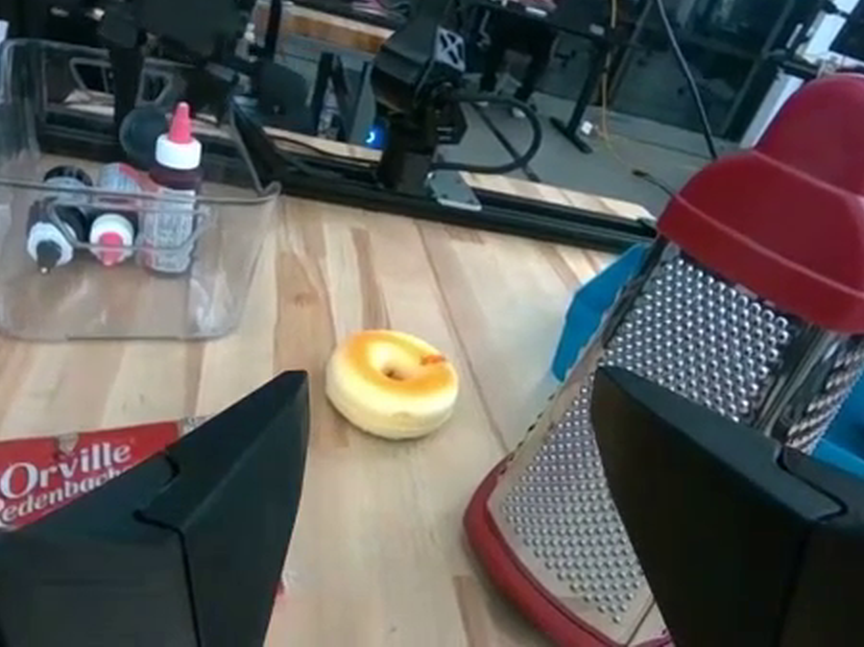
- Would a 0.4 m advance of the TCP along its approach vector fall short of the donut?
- No.
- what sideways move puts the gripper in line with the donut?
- Left 0.02 m.
